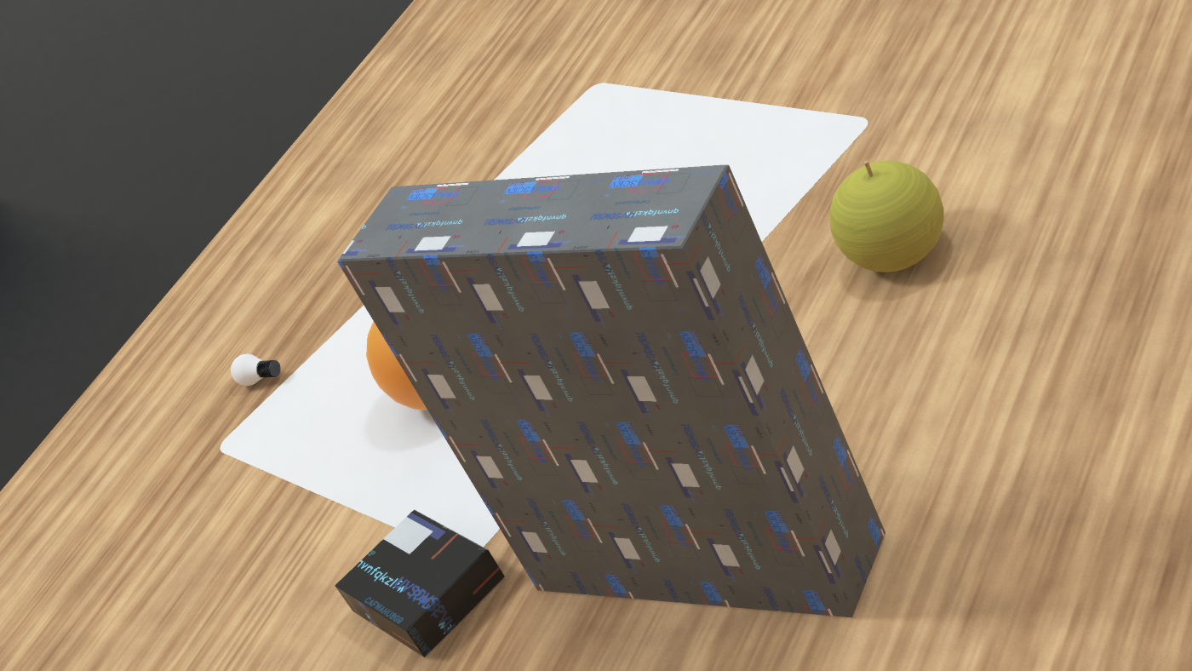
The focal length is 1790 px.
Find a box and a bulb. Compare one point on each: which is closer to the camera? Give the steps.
Box: pixel (420, 582), depth ~ 97.7 cm
Bulb: pixel (253, 369), depth ~ 122.6 cm
Comparison: 97.7 < 122.6
Answer: box
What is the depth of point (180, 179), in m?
3.408
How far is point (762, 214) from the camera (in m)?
1.157
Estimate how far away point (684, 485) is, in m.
0.849
